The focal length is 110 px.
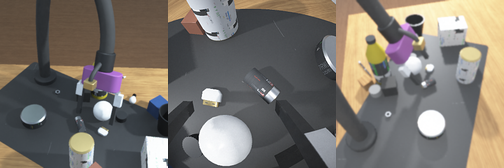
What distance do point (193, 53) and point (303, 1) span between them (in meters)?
0.318

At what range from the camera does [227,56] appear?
0.176 m

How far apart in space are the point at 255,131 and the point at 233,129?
0.207ft

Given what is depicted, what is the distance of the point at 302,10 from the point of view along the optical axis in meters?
0.205

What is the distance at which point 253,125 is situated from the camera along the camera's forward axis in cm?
15.4

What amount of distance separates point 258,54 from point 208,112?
0.128 metres

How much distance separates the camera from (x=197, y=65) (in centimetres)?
17.3

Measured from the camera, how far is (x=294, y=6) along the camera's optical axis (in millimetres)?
208

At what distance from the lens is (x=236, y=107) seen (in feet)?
0.523

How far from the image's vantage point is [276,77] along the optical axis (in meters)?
0.169

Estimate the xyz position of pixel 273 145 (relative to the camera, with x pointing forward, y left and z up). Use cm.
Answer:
(14.7, -3.5, -9.7)

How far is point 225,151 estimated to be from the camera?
0.086 m

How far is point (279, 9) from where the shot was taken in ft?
0.668

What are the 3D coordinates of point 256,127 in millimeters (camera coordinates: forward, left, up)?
(153, -7, -66)

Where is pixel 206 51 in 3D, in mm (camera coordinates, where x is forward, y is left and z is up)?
(178, 83, 59)
